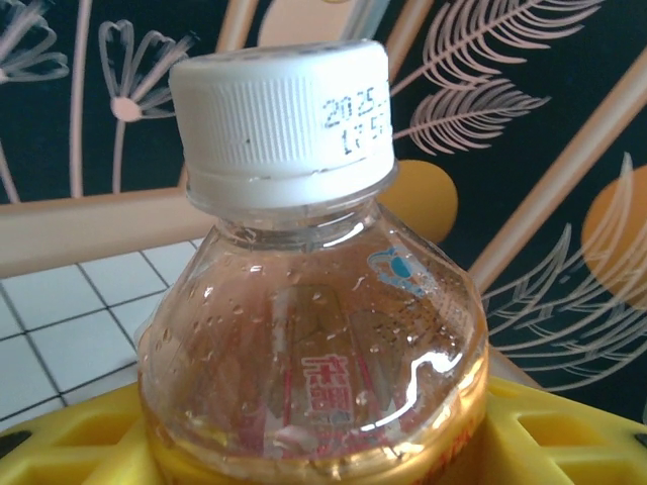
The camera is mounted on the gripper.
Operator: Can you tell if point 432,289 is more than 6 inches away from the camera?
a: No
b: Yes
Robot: a
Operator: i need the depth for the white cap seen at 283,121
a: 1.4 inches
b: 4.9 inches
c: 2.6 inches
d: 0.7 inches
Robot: c
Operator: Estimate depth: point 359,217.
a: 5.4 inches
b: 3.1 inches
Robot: b
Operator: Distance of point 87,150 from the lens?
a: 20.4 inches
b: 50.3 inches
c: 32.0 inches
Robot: a
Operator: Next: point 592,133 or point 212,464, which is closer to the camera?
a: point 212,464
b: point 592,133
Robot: a
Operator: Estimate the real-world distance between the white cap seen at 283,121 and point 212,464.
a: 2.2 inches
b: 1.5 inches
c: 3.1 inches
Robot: a
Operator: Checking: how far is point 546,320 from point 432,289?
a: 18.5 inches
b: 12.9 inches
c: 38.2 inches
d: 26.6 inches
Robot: d
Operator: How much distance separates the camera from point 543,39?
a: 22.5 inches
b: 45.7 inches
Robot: a
